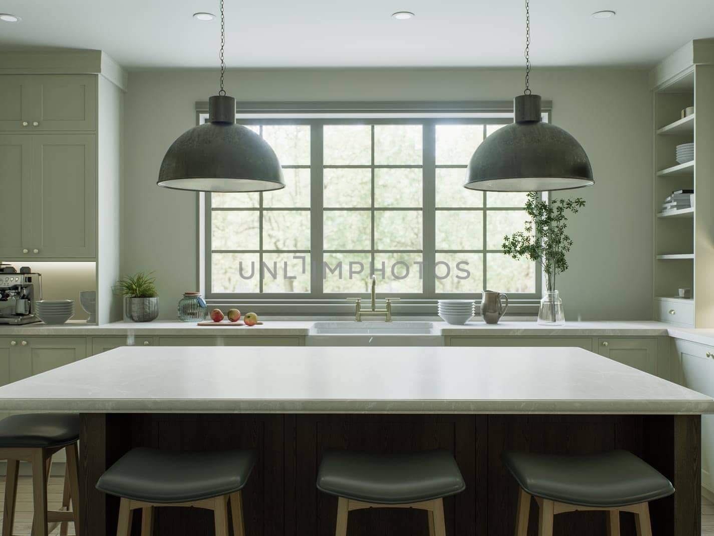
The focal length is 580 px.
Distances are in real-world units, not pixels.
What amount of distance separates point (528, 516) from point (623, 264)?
118 inches

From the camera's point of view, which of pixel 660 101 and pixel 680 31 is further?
pixel 660 101

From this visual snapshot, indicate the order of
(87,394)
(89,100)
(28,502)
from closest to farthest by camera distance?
1. (87,394)
2. (28,502)
3. (89,100)

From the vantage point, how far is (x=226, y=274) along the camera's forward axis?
4535mm

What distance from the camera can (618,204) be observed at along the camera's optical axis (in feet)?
14.2

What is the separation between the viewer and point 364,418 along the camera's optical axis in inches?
84.7

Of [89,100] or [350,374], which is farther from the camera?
[89,100]

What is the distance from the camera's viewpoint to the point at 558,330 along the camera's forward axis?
374cm

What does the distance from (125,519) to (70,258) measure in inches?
105

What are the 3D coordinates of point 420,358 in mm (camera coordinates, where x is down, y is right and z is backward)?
(396, 279, -2529)

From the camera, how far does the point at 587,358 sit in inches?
100

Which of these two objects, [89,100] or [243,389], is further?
[89,100]

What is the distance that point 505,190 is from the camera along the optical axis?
7.84 ft

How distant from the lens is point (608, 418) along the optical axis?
214cm

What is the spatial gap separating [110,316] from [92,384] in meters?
2.25

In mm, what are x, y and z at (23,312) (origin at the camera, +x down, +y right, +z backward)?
(298, -2250, -3876)

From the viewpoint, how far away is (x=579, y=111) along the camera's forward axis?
14.2ft

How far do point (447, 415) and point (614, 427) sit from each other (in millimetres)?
618

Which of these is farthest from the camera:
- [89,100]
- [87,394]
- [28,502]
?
[89,100]

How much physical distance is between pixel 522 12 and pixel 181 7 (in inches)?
76.4

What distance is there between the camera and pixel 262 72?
432 cm

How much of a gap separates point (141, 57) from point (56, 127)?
755 millimetres

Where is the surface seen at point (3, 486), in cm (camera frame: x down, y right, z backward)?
(137, -222, -362)
